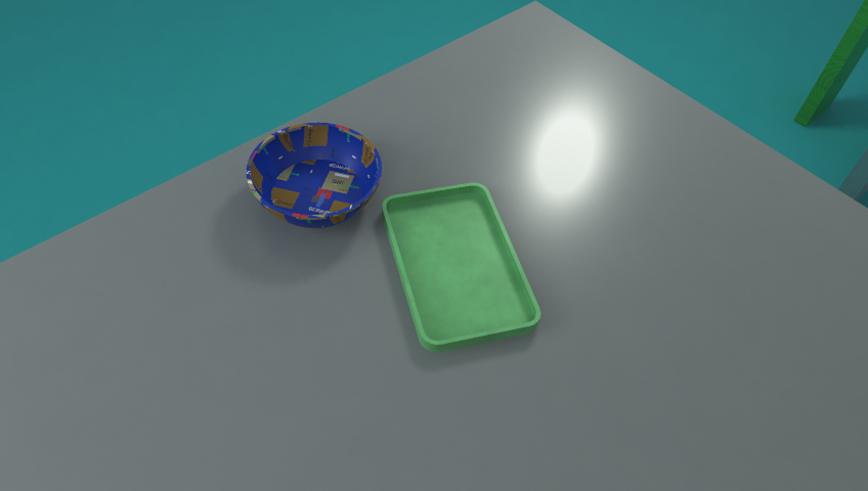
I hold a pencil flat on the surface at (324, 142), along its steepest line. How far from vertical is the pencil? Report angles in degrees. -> around 28 degrees
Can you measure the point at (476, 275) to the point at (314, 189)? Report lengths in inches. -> around 8 in
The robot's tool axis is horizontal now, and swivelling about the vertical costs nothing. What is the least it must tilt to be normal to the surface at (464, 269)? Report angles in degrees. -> around 90 degrees
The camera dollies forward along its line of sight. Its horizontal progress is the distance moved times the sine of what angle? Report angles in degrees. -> around 39 degrees
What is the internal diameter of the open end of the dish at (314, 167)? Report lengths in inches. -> around 5 in
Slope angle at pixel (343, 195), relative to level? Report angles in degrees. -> around 0 degrees
